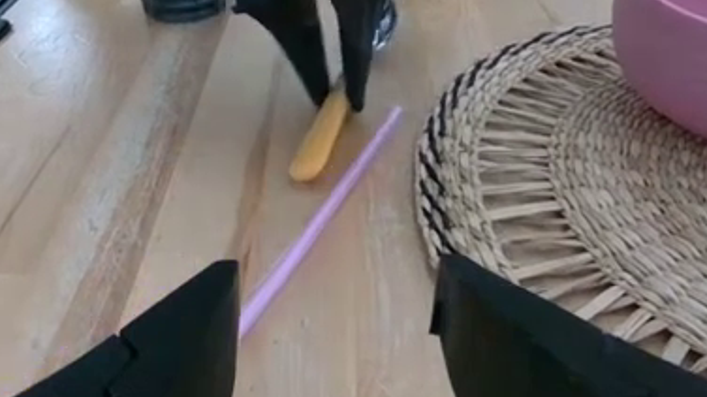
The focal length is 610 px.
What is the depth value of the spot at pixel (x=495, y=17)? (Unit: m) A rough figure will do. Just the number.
0.46

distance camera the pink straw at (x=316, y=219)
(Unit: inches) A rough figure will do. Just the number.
11

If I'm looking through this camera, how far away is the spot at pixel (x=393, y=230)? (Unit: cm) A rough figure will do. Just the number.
28

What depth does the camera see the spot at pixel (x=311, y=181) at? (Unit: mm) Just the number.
307

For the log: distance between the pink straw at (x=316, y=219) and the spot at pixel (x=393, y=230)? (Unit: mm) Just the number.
36

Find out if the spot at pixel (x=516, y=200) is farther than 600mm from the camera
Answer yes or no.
no

